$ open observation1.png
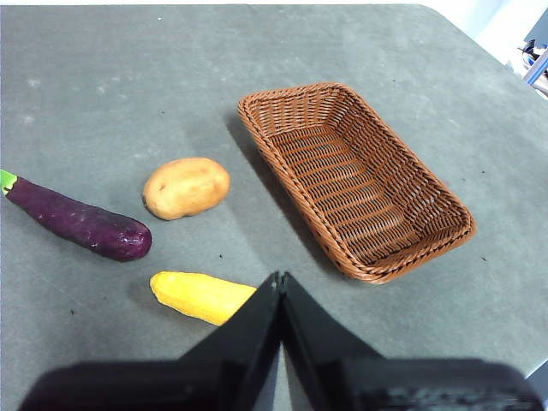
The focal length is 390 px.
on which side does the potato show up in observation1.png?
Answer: Left
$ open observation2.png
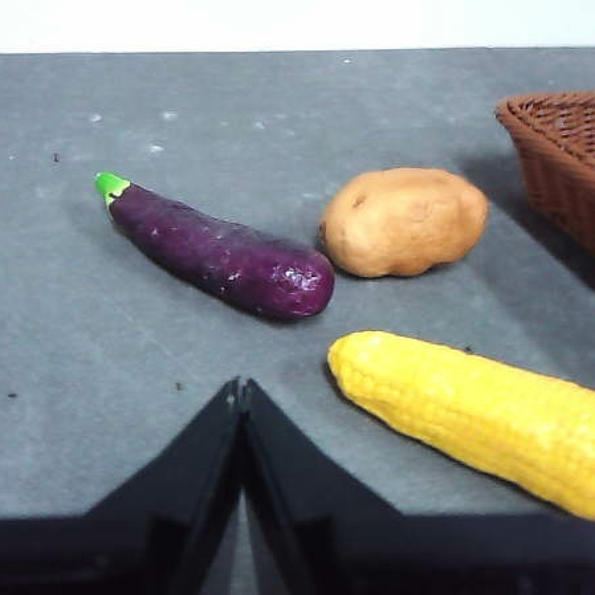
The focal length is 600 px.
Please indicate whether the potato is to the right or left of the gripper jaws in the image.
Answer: Right
